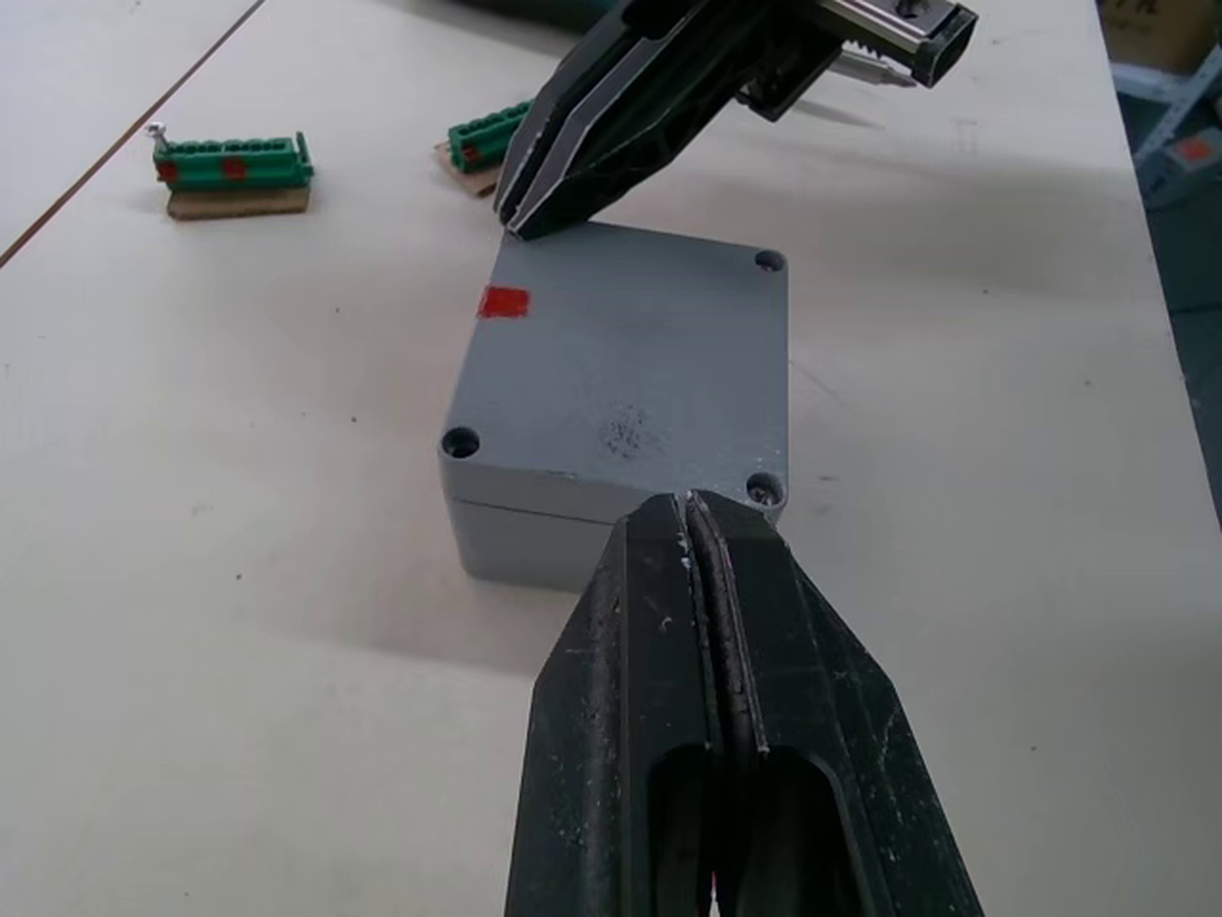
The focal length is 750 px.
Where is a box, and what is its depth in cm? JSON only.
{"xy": [625, 373], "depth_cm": 15.9}
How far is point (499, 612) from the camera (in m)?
0.19
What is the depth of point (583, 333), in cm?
16.3
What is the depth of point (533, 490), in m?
0.15
